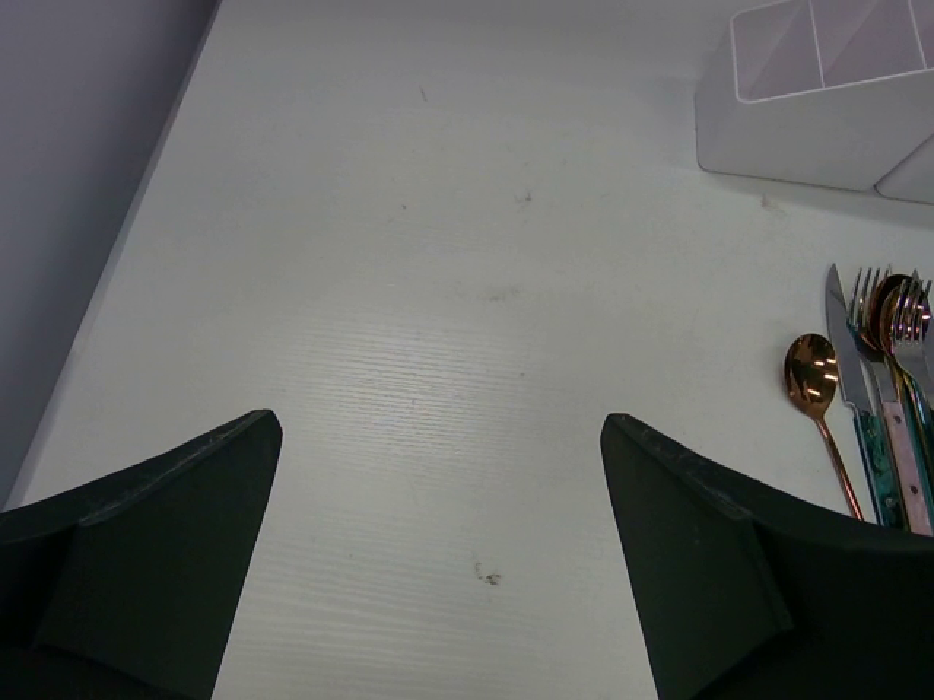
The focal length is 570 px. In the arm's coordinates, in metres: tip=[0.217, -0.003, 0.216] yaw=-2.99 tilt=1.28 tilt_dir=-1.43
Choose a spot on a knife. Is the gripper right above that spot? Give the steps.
Knife: at (870, 429)
Where the gripper would land: (433, 523)
Error right in the picture ~ 0.286 m
Error up in the picture ~ 0.063 m
Picture right, in the arm's axes = (cos(yaw), sin(yaw)) = (cos(-2.99), sin(-2.99)) = (-0.989, -0.151)
Picture up, in the arm's axes = (-sin(yaw), cos(yaw)) = (0.151, -0.989)
Move = error right * picture right + error up * picture up = 0.286 * (-0.989, -0.151) + 0.063 * (0.151, -0.989) = (-0.273, -0.105) m
New position = tip + move = (0.217, -0.003) + (-0.273, -0.105) = (-0.056, -0.108) m
Length of the move = sqrt((-0.273)**2 + (-0.105)**2) = 0.292 m
Lined up (within 0.02 m)? 0.292 >= 0.02, so no
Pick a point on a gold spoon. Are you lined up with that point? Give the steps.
Gold spoon: at (812, 375)
Where the gripper would land: (433, 523)
Error right in the picture ~ 0.243 m
Error up in the picture ~ 0.092 m
Picture right, in the arm's axes = (cos(yaw), sin(yaw)) = (cos(-2.99), sin(-2.99)) = (-0.989, -0.151)
Picture up, in the arm's axes = (-sin(yaw), cos(yaw)) = (0.151, -0.989)
Move = error right * picture right + error up * picture up = 0.243 * (-0.989, -0.151) + 0.092 * (0.151, -0.989) = (-0.226, -0.128) m
New position = tip + move = (0.217, -0.003) + (-0.226, -0.128) = (-0.009, -0.131) m
Length of the move = sqrt((-0.226)**2 + (-0.128)**2) = 0.260 m
Lined up (within 0.02 m)? 0.260 >= 0.02, so no
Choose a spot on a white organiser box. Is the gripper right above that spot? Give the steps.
White organiser box: at (815, 94)
Where the gripper would land: (433, 523)
Error right in the picture ~ 0.244 m
Error up in the picture ~ 0.267 m
Picture right, in the arm's axes = (cos(yaw), sin(yaw)) = (cos(-2.99), sin(-2.99)) = (-0.989, -0.151)
Picture up, in the arm's axes = (-sin(yaw), cos(yaw)) = (0.151, -0.989)
Move = error right * picture right + error up * picture up = 0.244 * (-0.989, -0.151) + 0.267 * (0.151, -0.989) = (-0.201, -0.301) m
New position = tip + move = (0.217, -0.003) + (-0.201, -0.301) = (0.016, -0.304) m
Length of the move = sqrt((-0.201)**2 + (-0.301)**2) = 0.362 m
Lined up (within 0.02 m)? 0.362 >= 0.02, so no
